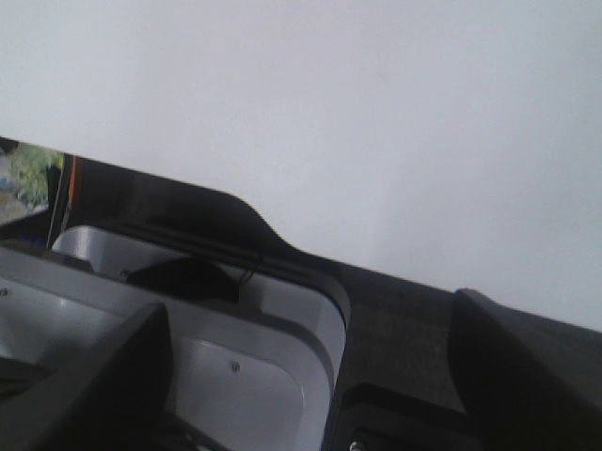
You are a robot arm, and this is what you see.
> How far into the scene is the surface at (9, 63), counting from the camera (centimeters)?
32.3 cm
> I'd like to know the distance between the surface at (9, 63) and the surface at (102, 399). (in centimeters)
32.0 cm
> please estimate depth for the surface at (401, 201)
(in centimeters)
28.0 cm
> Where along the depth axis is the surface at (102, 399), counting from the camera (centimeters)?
8.2 cm
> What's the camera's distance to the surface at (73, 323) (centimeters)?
60.0 cm
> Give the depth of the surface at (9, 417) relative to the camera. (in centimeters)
7.0 cm
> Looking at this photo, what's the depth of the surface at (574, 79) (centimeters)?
25.5 cm
